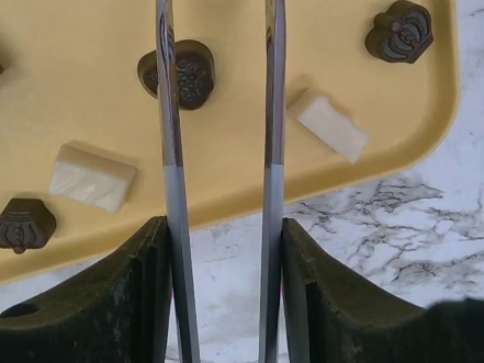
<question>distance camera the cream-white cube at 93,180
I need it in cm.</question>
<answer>19.4 centimeters</answer>
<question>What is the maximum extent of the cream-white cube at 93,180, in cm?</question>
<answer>3.3 centimeters</answer>
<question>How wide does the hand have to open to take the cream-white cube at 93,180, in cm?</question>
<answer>2.2 centimeters</answer>
